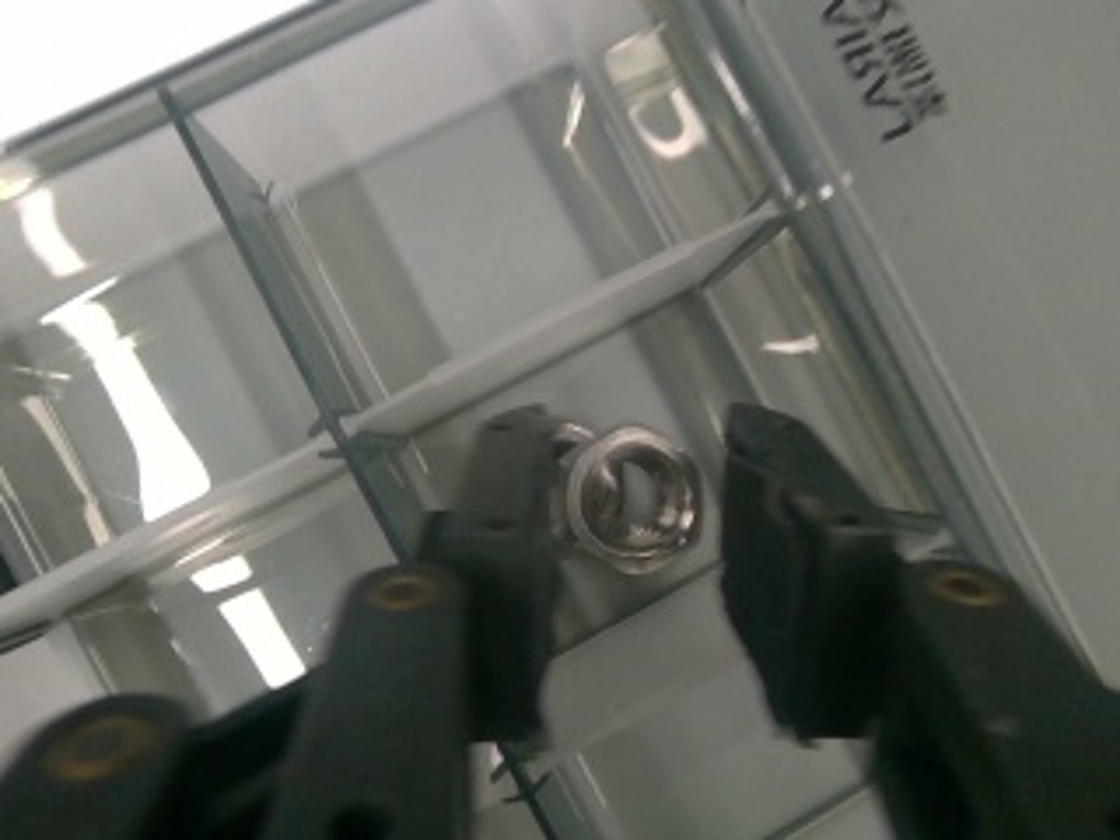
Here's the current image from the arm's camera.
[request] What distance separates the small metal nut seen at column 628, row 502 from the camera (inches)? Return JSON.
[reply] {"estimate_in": 4.9}
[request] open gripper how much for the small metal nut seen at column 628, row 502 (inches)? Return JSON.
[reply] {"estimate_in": 0.9}
